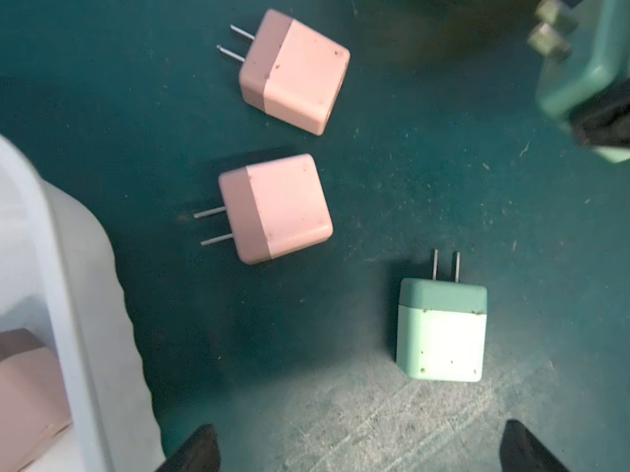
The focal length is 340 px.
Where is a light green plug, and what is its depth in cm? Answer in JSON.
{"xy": [441, 329], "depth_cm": 16.5}
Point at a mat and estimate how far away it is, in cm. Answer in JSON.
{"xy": [621, 271], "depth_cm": 21.5}
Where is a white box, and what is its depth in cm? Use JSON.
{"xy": [49, 218], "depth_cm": 10.7}
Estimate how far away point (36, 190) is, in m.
0.107
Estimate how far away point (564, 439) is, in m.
0.197
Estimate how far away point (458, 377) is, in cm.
16.5
